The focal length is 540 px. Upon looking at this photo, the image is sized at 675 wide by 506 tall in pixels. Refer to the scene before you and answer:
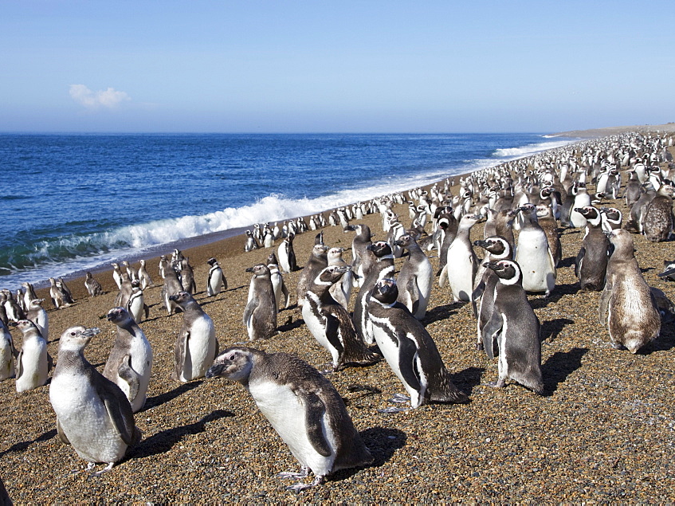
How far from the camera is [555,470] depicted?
13.9 feet

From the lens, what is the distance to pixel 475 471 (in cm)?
432

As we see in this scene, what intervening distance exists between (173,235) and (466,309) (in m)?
20.7

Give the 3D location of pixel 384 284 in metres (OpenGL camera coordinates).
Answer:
(0.48, -0.33, -5.58)

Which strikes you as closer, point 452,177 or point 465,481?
point 465,481

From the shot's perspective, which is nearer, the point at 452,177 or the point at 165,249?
the point at 165,249

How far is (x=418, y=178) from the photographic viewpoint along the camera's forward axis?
50.5 meters

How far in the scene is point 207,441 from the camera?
5.28 metres

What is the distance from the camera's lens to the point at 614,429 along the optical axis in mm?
4742

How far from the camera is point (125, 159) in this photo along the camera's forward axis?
260 ft

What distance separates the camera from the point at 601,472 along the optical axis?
4152 millimetres

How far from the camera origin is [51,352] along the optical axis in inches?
418

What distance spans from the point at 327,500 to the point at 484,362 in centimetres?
305

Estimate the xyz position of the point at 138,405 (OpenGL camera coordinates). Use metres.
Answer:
(-2.32, -1.77, -6.33)

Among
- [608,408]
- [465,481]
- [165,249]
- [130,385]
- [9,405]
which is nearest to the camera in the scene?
[465,481]

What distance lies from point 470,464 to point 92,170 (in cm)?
6496

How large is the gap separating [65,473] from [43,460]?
539mm

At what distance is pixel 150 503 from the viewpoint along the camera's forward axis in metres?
4.42

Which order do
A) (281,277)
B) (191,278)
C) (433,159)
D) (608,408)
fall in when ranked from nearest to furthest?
(608,408)
(281,277)
(191,278)
(433,159)

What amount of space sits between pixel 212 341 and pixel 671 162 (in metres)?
24.8

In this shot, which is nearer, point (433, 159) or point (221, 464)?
point (221, 464)

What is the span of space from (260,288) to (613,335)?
5151mm

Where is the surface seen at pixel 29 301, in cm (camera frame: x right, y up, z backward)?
(-801, -126, -1414)
